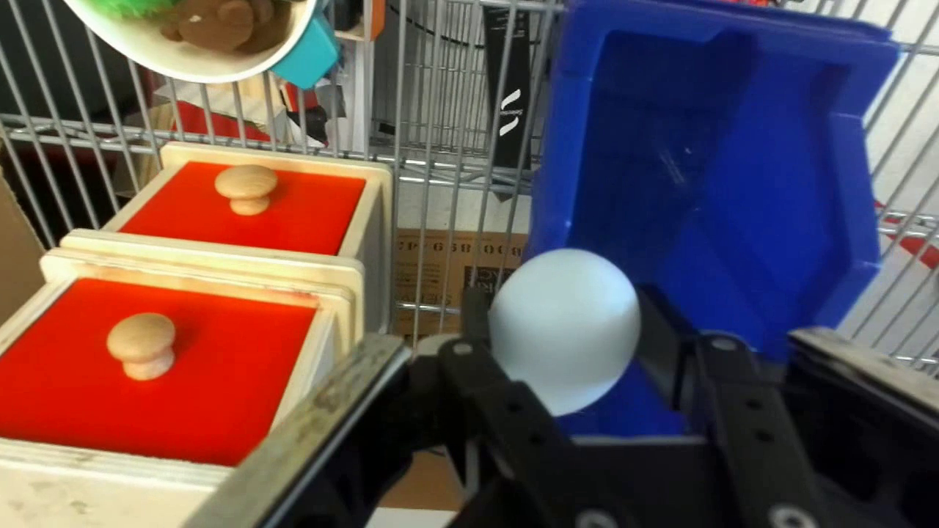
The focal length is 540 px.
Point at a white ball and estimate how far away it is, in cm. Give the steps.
Pixel: (565, 321)
Endpoints: (510, 277), (622, 373)
Apparent size = sqrt((622 - 510)^2 + (373 - 277)^2) = 148 px
True size ≈ 4.2 cm
Depth = focal length * true size / apparent size = 540 * 4.2 / 148 = 15.3 cm
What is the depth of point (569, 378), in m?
0.151
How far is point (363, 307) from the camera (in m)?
0.274
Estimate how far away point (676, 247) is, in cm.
35.1
